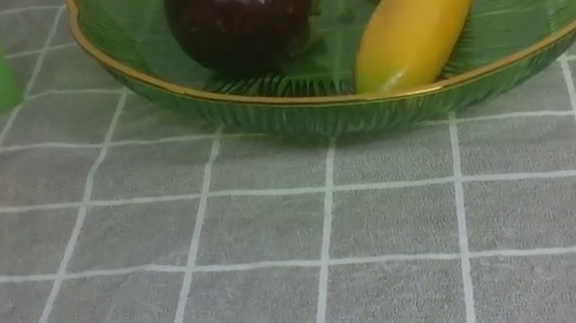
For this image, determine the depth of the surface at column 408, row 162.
Maybe 35.1 cm.
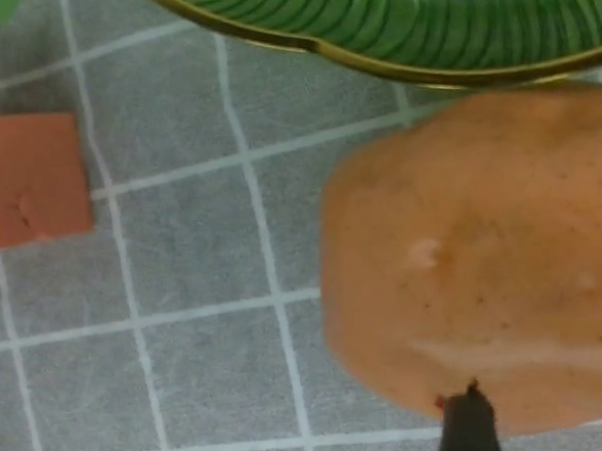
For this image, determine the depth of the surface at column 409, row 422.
Maybe 23.5 cm.
